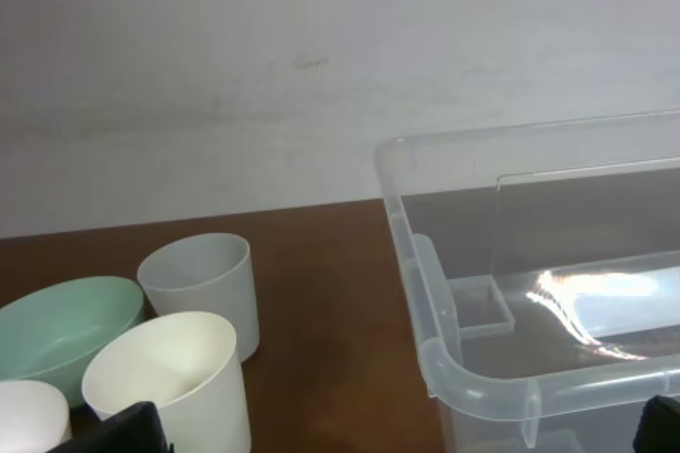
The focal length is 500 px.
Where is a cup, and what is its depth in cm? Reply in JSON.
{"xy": [217, 281], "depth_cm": 32.5}
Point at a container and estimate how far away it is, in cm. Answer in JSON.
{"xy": [641, 263], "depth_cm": 44.7}
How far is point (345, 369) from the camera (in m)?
0.360
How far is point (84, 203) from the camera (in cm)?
58.9
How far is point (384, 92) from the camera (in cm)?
56.1
